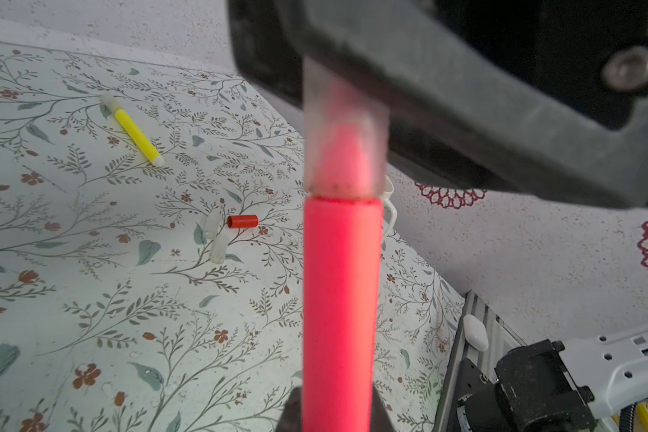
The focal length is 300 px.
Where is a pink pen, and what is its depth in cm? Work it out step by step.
Position in the image: (332, 257)
Endpoints: (303, 280), (378, 281)
Span in pixels = sqrt((378 - 303)**2 + (281 - 280)**2) = 75 px
Real span ~ 1.4 cm
Distance from the camera = focal length * real span / span in pixels = 300 * 1.4 / 75 = 5.6 cm
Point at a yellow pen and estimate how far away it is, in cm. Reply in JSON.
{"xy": [110, 101], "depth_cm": 41.8}
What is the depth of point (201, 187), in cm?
42.2
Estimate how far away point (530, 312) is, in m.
0.622
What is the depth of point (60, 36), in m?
0.469
